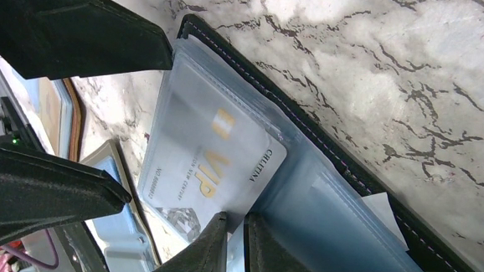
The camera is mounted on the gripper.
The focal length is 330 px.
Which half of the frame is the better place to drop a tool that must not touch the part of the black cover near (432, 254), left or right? left
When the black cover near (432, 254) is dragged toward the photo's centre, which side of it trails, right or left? right
